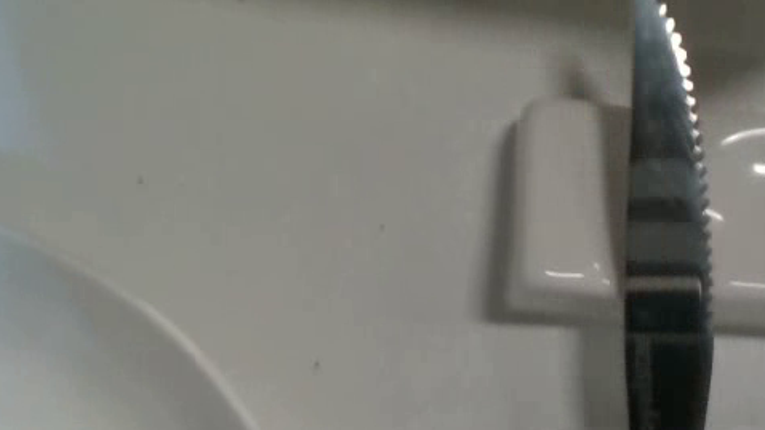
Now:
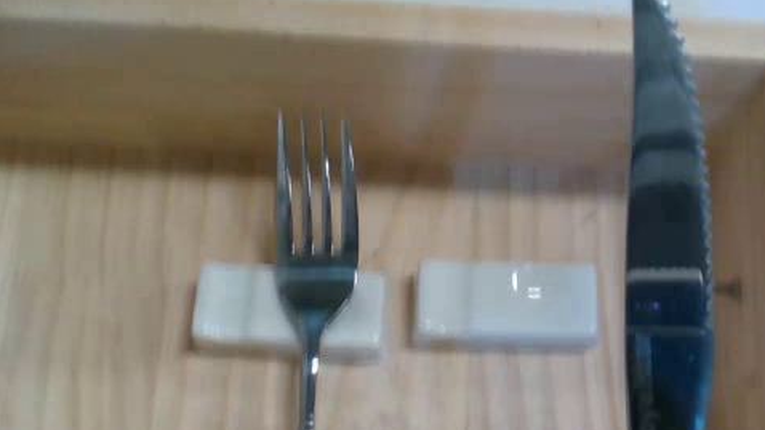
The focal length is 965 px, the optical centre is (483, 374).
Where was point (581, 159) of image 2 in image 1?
out of view
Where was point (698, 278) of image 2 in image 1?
moved
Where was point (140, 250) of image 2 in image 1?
out of view
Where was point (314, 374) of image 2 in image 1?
out of view
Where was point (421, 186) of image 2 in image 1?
out of view
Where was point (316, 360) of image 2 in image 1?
out of view
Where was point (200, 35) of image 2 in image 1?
out of view
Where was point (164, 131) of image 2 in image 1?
out of view
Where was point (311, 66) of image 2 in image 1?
out of view
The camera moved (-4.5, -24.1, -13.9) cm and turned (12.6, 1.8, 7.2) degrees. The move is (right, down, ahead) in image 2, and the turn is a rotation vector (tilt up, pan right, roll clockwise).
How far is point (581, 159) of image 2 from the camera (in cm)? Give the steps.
Match in image 1: out of view, so can't triangulate
Depth by eye: about 41.4 cm
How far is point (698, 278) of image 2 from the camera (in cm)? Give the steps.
Match in image 1: it moved, so can't triangulate
Depth by eye: about 17.1 cm
